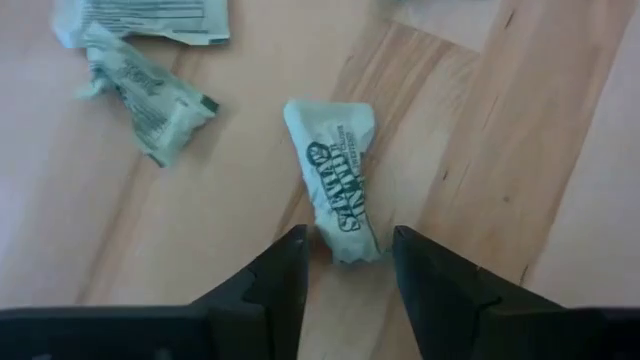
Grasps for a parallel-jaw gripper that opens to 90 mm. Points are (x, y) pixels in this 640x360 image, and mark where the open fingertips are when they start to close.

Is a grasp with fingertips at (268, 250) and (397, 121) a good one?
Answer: No

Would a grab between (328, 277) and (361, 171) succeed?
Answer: No

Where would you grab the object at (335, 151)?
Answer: [[241, 191], [425, 180]]

